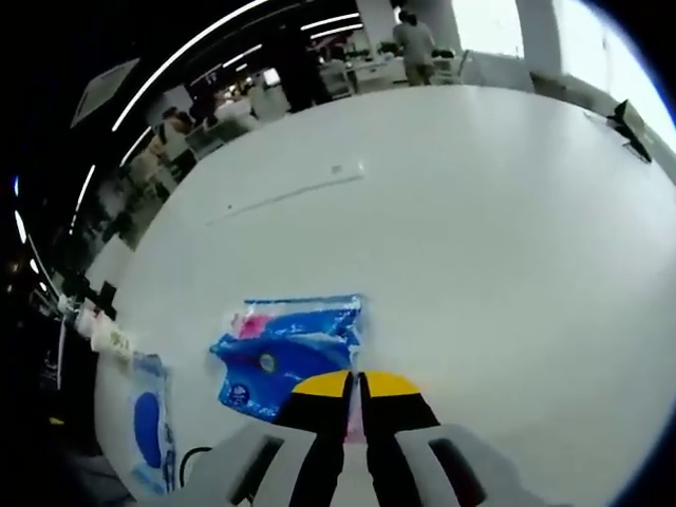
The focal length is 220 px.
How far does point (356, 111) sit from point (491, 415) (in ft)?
2.185

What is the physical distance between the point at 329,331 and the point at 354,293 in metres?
0.045

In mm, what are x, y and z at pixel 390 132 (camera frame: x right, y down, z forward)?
(78, -250, 367)

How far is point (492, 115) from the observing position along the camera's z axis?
34.4 centimetres

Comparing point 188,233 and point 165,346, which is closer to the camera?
point 165,346

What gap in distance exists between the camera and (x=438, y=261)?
7.31 inches

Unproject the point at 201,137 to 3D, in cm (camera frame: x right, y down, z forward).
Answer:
(-167.7, -143.0, 181.8)

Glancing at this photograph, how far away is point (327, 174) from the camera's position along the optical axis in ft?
1.059

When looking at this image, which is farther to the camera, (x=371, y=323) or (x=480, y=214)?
(x=480, y=214)

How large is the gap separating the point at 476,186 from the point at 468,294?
0.485 ft

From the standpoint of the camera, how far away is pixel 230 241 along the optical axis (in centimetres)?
29.6

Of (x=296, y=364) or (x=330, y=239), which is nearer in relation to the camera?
(x=296, y=364)

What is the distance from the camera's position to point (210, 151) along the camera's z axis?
77.71 inches

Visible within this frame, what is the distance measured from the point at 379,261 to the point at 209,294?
21.4 centimetres

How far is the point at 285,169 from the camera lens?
384 millimetres

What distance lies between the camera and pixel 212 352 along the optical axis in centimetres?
15.0

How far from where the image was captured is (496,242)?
17.8 centimetres

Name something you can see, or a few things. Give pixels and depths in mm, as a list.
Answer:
- white desk (475,232): 191 mm
